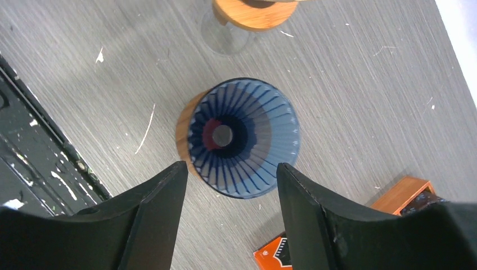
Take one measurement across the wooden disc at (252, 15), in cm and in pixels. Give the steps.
Physical size ~ 7.3 cm
Endpoints: (220, 15), (289, 16)
Size in pixels = sqrt((289 - 220)**2 + (16 - 15)**2) = 69 px
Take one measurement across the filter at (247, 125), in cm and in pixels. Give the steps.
Physical size ~ 9.3 cm
Endpoints: (204, 180), (277, 89)
Size in pixels = sqrt((277 - 204)**2 + (180 - 89)**2) = 117 px
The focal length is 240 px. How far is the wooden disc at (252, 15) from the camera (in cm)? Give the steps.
Depth = focal length * physical size / size in pixels = 240 * 7.3 / 69 = 25.4 cm
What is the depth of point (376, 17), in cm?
45.3
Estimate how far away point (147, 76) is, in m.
0.358
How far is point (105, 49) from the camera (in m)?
0.341
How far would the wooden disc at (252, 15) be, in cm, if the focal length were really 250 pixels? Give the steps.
Depth = focal length * physical size / size in pixels = 250 * 7.3 / 69 = 26.4 cm
